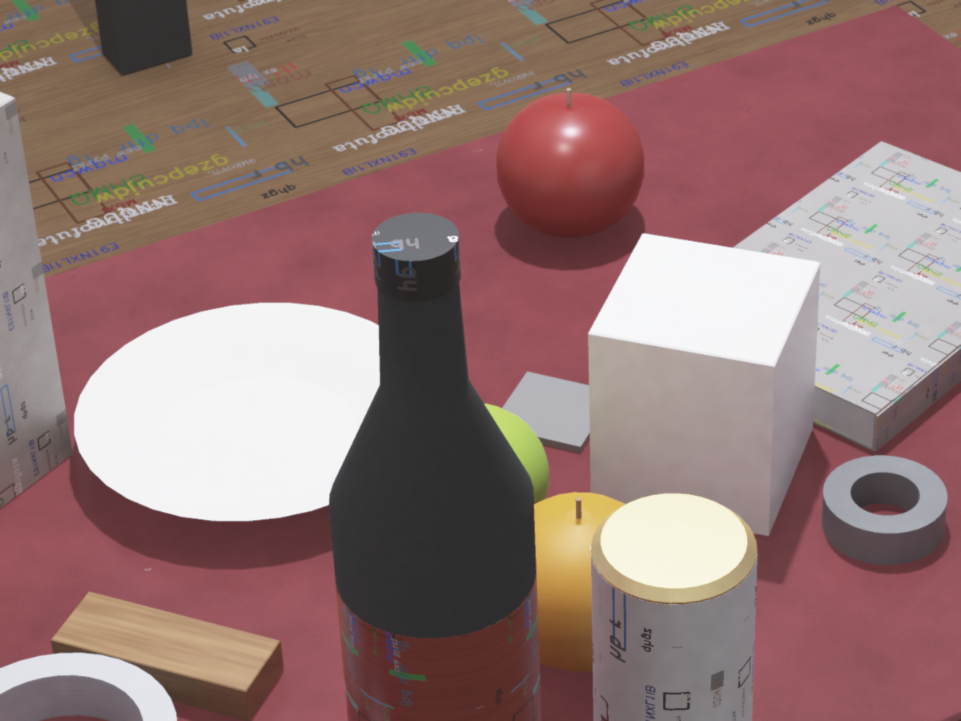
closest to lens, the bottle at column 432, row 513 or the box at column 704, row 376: the bottle
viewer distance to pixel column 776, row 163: 4.9 feet
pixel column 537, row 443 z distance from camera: 4.0 feet
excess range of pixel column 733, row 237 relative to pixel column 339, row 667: 0.9 feet
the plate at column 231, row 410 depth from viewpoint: 4.4 feet
